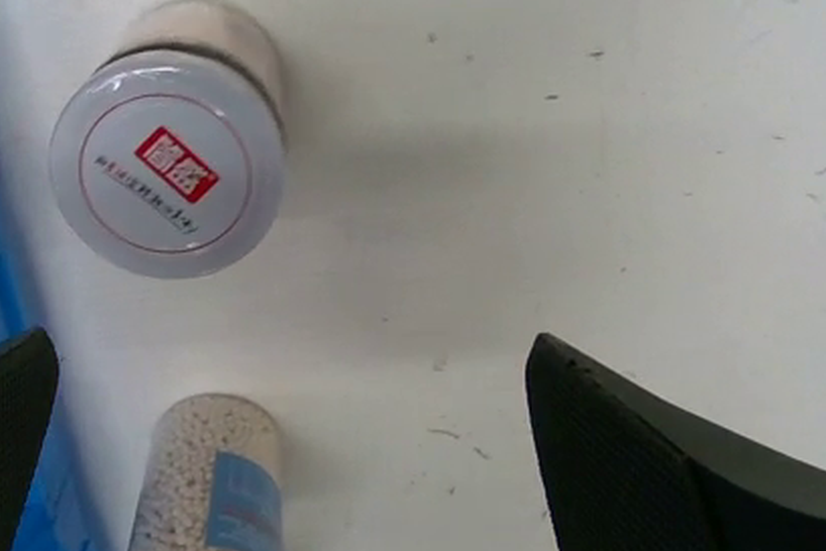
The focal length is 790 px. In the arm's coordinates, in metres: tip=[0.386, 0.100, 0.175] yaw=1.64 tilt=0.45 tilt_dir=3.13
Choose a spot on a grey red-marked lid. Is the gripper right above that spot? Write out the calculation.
Grey red-marked lid: pixel (166, 148)
Going straight down, the gripper lands at: (290, 119)
Error right in the image ~ -0.031 m
Error up in the image ~ 0.018 m, ignoring height (the point only appears below the landing spot because of the viewpoint)
Image right, in the arm's axes = (cos(yaw), sin(yaw)) = (cos(1.64), sin(1.64)) = (-0.069, 0.998)
Image up, in the arm's axes = (-sin(yaw), cos(yaw)) = (-0.998, -0.069)
Move = error right * image right + error up * image up = -0.031 * (-0.069, 0.998) + 0.018 * (-0.998, -0.069) = (-0.016, -0.032) m
New position = tip + move = (0.386, 0.100) + (-0.016, -0.032) = (0.370, 0.068) m
Length of the move = sqrt((-0.016)**2 + (-0.032)**2) = 0.036 m
Lined up (within 0.02 m)? 0.036 >= 0.02, so no
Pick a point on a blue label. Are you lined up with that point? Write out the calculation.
Blue label: pixel (243, 523)
Going straight down, the gripper lands at: (290, 119)
Error right in the image ~ -0.018 m
Error up in the image ~ -0.133 m
Image right, in the arm's axes = (cos(yaw), sin(yaw)) = (cos(1.64), sin(1.64)) = (-0.069, 0.998)
Image up, in the arm's axes = (-sin(yaw), cos(yaw)) = (-0.998, -0.069)
Move = error right * image right + error up * image up = -0.018 * (-0.069, 0.998) + (-0.133) * (-0.998, -0.069) = (0.134, -0.009) m
New position = tip + move = (0.386, 0.100) + (0.134, -0.009) = (0.520, 0.091) m
Length of the move = sqrt(0.134**2 + (-0.009)**2) = 0.134 m
Lined up (within 0.02 m)? 0.134 >= 0.02, so no
